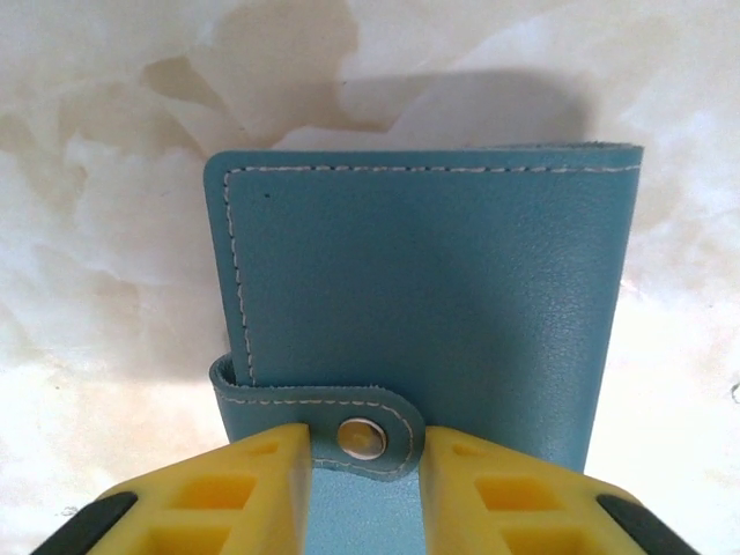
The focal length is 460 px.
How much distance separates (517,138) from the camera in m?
0.086

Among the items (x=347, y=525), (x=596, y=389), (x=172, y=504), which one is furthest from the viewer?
(x=347, y=525)

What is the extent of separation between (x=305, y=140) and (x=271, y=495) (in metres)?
0.062

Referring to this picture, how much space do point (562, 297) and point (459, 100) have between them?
4.0 centimetres

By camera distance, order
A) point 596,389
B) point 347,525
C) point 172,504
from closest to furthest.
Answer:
1. point 172,504
2. point 596,389
3. point 347,525

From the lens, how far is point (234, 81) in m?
0.084

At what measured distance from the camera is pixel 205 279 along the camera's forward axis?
0.326 feet

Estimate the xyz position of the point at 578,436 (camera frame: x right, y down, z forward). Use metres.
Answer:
(0.042, 0.030, 0.087)

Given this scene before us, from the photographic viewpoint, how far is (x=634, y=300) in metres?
0.098

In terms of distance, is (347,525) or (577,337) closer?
(577,337)

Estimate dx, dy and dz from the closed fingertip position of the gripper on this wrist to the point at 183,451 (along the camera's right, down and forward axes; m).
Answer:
(-0.048, 0.010, 0.025)

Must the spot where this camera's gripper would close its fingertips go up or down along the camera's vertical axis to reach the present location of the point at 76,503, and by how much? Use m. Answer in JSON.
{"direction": "down", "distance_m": 0.028}

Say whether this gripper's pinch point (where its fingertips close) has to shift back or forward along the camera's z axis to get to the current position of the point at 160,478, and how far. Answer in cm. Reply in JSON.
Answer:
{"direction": "back", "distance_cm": 2.6}

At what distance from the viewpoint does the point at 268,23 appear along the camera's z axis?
8.0 cm

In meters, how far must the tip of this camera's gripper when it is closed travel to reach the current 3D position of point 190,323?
0.048

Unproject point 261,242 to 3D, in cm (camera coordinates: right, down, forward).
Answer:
(-1.7, -0.7, 7.8)

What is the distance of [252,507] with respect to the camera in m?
0.061

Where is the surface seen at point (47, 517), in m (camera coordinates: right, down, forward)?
(-0.090, 0.068, 0.129)

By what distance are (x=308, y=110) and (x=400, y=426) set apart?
0.062m

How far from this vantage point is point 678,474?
0.116 meters

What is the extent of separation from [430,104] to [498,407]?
0.058 meters

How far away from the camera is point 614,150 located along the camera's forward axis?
6.7 centimetres

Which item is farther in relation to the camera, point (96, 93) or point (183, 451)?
point (183, 451)

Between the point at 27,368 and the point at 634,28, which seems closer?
the point at 634,28

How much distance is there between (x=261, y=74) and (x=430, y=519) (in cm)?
8.7

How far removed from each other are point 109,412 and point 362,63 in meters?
0.102

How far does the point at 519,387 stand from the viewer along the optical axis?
0.082 metres
